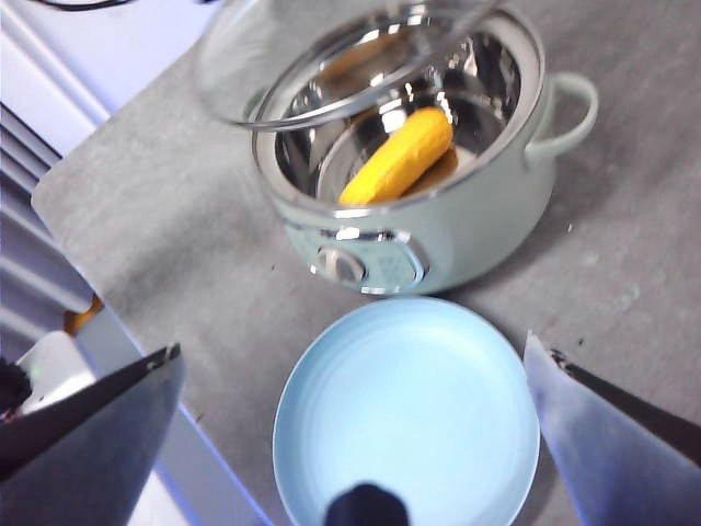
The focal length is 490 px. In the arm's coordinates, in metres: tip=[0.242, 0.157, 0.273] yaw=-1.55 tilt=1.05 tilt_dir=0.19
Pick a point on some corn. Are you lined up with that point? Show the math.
Corn: pixel (397, 157)
Spot straight below the gripper: below the image
Error right in the image ≈ -0.012 m
Error up in the image ≈ 0.268 m
Image right, in the arm's axes = (cos(yaw), sin(yaw)) = (cos(-1.55), sin(-1.55)) = (0.021, -1.000)
Image up, in the arm's axes = (-sin(yaw), cos(yaw)) = (1.000, 0.021)
Move = error right * image right + error up * image up = -0.012 * (0.021, -1.000) + 0.268 * (1.000, 0.021) = (0.268, 0.018) m
New position = tip + move = (0.242, 0.157) + (0.268, 0.018) = (0.510, 0.175) m
Distance to move = sqrt(0.268^2 + 0.018^2) = 0.269 m
Lined up (within 0.02 m)? 0.269 >= 0.02, so no
